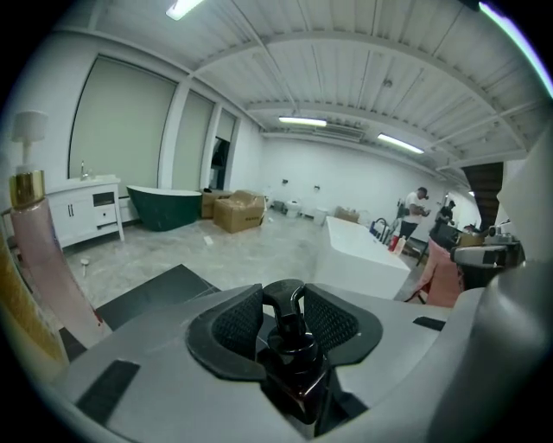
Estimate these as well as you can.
Q1. The spot at 331,202 is how far from the spot at 230,225, in centimetres? Digits only.
A1. 327

Q2. The spot at 230,225 or the spot at 387,209: which one is farther away from the camera?
A2. spot at 387,209

Q3. Give me the depth of the spot at 293,205. Give it in centimetres. Digits only.
A3. 384

